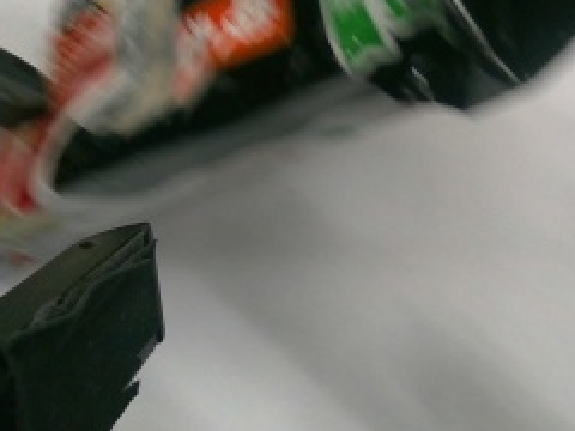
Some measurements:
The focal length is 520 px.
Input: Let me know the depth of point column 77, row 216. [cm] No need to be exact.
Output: 18
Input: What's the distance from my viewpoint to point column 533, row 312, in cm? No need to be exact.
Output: 16
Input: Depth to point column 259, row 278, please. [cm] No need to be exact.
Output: 18
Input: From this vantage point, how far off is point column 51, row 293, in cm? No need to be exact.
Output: 7
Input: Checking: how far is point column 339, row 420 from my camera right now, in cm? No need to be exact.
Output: 15
